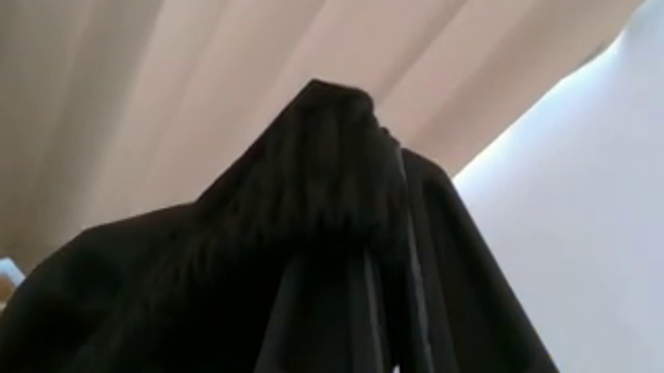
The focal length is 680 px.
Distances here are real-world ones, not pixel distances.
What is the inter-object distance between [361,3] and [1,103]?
51.1 centimetres

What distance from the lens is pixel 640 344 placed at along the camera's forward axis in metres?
0.865

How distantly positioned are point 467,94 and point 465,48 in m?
0.108

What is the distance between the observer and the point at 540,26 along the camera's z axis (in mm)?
971

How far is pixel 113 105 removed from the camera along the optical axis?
0.942 m

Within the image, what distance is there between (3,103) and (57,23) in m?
0.161

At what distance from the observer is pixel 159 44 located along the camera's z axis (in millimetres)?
860

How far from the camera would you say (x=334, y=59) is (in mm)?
958

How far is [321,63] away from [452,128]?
29.5 cm

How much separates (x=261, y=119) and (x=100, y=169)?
10.28 inches

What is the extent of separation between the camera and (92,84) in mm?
930

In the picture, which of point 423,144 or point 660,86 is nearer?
point 660,86

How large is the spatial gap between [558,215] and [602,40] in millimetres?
266

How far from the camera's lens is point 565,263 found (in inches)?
39.22

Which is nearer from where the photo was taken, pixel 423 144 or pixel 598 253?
pixel 598 253

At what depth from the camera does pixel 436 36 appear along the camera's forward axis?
0.957 metres

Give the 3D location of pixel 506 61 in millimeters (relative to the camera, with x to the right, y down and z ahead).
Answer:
(264, -188, 1024)

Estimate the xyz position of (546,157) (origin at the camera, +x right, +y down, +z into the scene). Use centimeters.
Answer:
(33.7, -4.6, 106.5)

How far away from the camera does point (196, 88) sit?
3.124 ft

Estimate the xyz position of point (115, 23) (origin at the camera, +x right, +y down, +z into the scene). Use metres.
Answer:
(-0.275, -0.206, 0.854)
